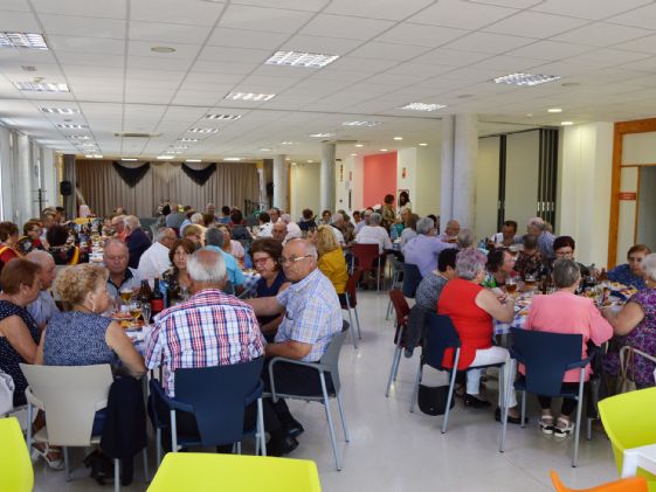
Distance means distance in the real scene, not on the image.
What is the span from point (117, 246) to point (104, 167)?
83.5ft

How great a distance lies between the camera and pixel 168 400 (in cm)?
305

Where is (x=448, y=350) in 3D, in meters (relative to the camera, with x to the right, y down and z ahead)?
(0.83, 0.72, 4.19)

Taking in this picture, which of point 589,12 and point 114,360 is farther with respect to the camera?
point 589,12

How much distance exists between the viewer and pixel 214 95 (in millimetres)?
8897

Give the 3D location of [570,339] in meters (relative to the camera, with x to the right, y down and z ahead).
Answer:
(1.49, 0.57, 3.71)

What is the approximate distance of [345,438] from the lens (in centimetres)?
416

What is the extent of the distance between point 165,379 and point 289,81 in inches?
208

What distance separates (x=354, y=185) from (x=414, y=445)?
20.6 metres

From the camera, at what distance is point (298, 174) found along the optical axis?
96.6 feet

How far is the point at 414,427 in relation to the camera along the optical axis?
438cm

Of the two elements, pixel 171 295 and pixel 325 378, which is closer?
pixel 325 378

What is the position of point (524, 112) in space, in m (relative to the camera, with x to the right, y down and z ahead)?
(3.43, -2.33, 10.55)

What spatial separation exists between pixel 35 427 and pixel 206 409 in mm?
1443

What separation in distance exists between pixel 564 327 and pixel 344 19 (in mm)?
2880

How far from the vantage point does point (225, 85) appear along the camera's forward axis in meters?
8.08

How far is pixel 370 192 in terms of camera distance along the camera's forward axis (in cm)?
2321

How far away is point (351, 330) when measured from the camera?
271 inches

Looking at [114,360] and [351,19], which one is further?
[351,19]

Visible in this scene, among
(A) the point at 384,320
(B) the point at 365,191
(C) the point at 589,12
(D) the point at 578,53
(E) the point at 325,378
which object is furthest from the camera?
(B) the point at 365,191

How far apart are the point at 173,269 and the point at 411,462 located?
264 centimetres

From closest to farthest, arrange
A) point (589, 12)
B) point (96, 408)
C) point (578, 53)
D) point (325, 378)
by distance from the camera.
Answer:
point (96, 408), point (325, 378), point (589, 12), point (578, 53)

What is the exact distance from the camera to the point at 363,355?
6.16 meters
